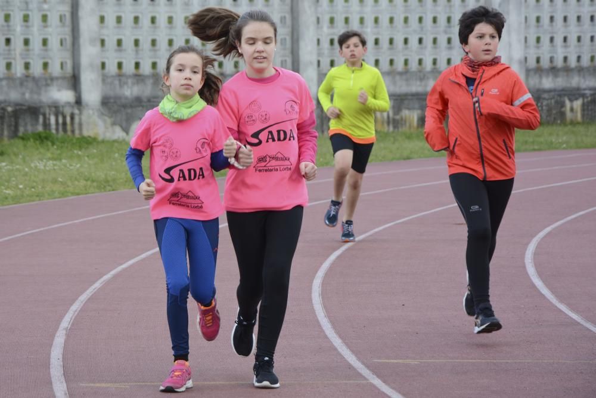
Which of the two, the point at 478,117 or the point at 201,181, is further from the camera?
the point at 478,117

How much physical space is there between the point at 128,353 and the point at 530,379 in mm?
2488

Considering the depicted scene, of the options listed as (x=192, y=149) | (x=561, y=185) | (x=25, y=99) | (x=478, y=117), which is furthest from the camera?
(x=25, y=99)

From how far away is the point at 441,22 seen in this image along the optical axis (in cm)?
4245

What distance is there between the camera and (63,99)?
3744 cm

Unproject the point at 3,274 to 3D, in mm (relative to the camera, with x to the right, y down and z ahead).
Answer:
(-2562, 659, 14527)

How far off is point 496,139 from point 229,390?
2.79m

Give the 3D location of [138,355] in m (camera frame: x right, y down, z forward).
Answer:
(-0.93, 0.92, 9.78)

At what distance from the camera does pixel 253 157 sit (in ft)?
28.4

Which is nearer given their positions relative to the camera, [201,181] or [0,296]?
[201,181]

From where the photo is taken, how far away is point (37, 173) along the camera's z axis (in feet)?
91.7

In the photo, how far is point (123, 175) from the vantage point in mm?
27965

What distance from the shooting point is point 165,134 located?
8650 mm

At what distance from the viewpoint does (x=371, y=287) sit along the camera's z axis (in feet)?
43.2

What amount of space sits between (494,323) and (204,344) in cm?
180

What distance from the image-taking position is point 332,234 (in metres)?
18.0

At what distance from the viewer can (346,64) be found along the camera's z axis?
692 inches

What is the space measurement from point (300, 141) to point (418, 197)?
1462cm

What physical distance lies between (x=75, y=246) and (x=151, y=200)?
8254 millimetres

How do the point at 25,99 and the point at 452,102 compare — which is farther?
the point at 25,99

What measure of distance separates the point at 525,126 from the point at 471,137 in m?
0.34

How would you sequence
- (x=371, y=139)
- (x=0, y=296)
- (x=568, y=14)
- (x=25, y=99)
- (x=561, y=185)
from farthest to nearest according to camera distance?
1. (x=568, y=14)
2. (x=25, y=99)
3. (x=561, y=185)
4. (x=371, y=139)
5. (x=0, y=296)

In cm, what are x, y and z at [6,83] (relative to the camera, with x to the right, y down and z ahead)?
(-635, -251, 3637)
